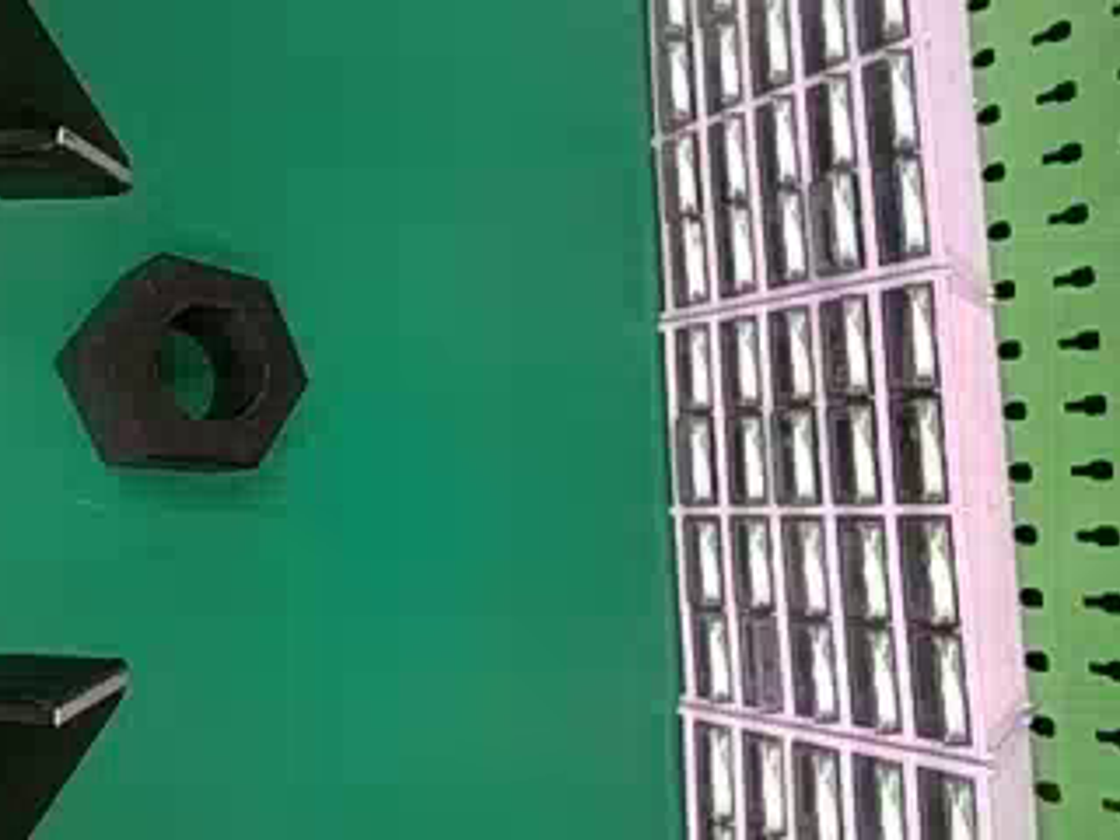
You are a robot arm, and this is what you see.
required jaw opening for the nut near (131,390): 9.8 centimeters
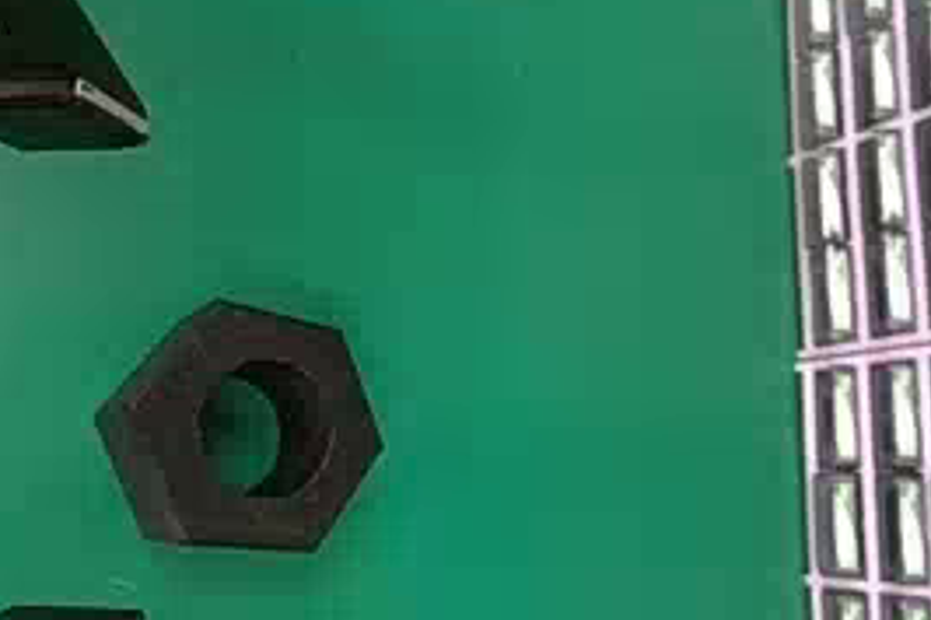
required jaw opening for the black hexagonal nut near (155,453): 9.9 centimeters
